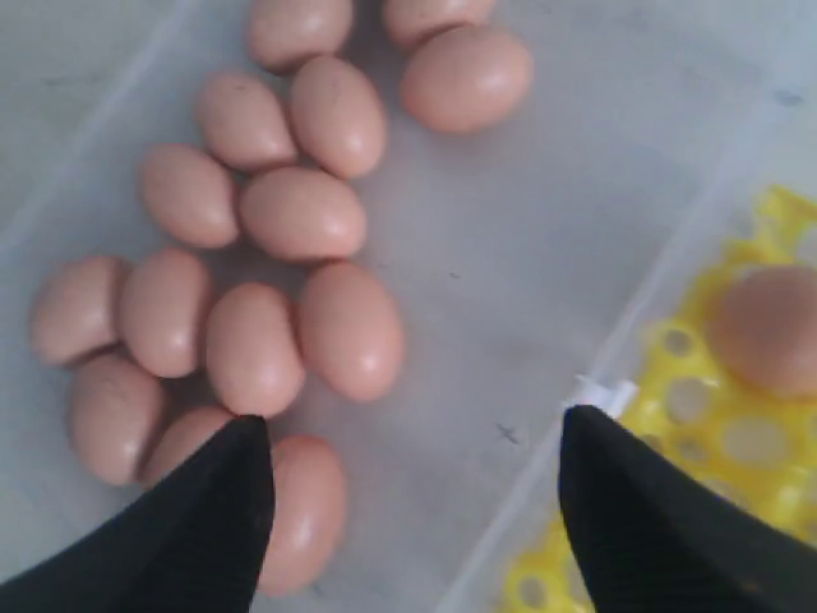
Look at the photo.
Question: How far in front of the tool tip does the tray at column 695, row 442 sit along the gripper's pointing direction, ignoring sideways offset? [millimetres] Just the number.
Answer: 83

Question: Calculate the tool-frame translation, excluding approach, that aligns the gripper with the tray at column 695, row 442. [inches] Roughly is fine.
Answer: right: 4 and down: 2

